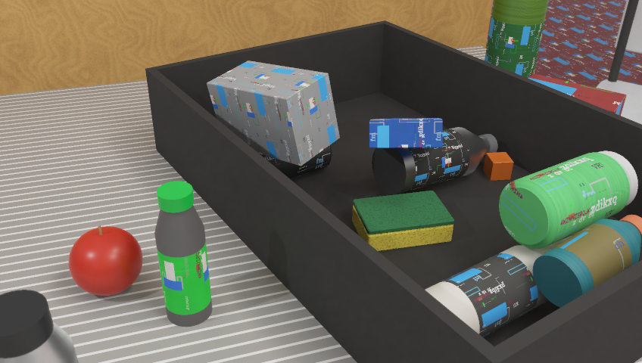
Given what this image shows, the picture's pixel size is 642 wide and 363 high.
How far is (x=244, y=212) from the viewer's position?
673 mm

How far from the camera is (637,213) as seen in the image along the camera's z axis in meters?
0.72

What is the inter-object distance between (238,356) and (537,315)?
11.24 inches

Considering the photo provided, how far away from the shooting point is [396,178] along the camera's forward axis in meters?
0.74

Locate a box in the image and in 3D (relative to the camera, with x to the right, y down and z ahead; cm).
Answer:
(406, 133), at (8.9, -5.0, 65.7)

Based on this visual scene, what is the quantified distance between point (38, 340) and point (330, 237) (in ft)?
0.93

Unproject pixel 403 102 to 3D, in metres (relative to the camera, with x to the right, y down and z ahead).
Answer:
(0.132, -0.127, 1.015)

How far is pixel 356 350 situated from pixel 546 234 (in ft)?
0.64

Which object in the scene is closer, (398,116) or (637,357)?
(637,357)

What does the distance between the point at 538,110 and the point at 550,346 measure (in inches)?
16.97

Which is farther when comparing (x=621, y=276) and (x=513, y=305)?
(x=513, y=305)

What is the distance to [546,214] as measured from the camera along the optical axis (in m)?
0.55

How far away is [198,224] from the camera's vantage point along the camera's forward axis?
0.55 m

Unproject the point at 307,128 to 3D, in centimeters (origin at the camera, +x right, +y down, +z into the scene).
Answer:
(-1.4, -5.7, 68.8)

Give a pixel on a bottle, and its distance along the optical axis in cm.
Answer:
[182, 255], 54.4 cm

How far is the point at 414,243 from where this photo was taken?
0.69 m

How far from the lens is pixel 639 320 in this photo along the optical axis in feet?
1.69

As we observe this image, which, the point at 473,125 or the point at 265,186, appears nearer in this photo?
the point at 265,186

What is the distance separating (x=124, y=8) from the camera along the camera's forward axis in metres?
1.02
